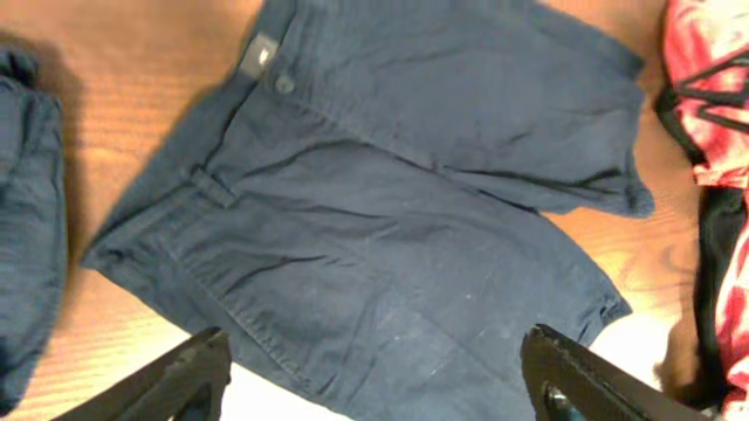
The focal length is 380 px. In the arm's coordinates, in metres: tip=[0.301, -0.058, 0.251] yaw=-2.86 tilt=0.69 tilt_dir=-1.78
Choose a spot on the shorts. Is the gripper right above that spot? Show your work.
Shorts: at (386, 211)
Where the gripper would land: (268, 286)
Offset right in the picture ≈ 0.111 m
Offset up in the picture ≈ 0.074 m
Picture right, in the arm's axes = (cos(yaw), sin(yaw)) = (cos(-2.86), sin(-2.86)) = (-0.961, -0.278)
Picture up, in the arm's axes = (-sin(yaw), cos(yaw)) = (0.278, -0.961)
Move = offset right × picture right + offset up × picture up = 0.111 × (-0.961, -0.278) + 0.074 × (0.278, -0.961) = (-0.086, -0.102) m
Goal = tip + move = (0.301, -0.058) + (-0.086, -0.102) = (0.215, -0.160) m
Length of the move = √((-0.086)² + (-0.102)²) = 0.133 m
Lined up (within 0.02 m)? 0.133 ≥ 0.02, so no
